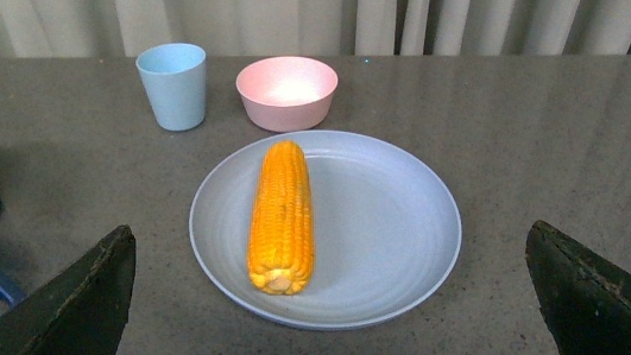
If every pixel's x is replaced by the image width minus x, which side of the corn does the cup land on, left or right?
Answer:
right
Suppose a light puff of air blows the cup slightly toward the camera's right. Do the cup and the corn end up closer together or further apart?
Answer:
closer together
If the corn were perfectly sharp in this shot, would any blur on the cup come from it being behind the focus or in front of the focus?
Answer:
behind the focus
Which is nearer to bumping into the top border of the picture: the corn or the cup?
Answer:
the cup
